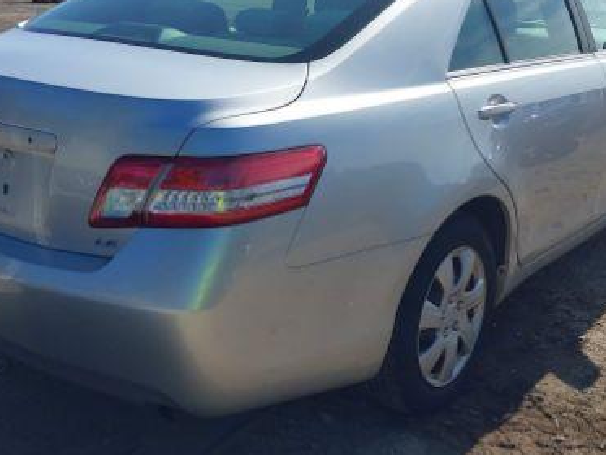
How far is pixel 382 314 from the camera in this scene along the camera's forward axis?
287cm

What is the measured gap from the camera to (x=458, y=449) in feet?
10.5

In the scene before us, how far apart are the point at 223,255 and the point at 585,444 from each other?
1661 mm

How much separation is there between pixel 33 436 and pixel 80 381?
616mm

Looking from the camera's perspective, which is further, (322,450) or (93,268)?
(322,450)

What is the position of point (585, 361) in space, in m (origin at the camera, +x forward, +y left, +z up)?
(3.88, -1.20, -0.57)

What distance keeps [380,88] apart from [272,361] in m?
0.92

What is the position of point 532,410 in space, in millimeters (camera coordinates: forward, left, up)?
(3462, -867, -691)

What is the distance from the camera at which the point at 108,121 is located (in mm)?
2450

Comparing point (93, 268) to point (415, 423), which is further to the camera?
point (415, 423)

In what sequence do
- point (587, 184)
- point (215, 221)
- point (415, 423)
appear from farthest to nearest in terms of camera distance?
point (587, 184), point (415, 423), point (215, 221)

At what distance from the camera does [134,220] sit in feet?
7.98

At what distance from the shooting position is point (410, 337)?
3.07 metres

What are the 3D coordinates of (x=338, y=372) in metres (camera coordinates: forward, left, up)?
(2.83, -0.11, -0.45)

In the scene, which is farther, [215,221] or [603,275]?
[603,275]

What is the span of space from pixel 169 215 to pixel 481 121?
1308 millimetres

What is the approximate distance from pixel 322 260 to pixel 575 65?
1914 mm

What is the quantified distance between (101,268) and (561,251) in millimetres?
2344

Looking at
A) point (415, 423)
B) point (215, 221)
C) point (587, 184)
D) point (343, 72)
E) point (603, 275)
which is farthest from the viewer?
point (603, 275)

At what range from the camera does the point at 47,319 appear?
2.56m

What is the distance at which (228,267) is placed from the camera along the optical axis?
7.80ft

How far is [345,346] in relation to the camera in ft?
9.14

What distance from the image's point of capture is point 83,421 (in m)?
3.26
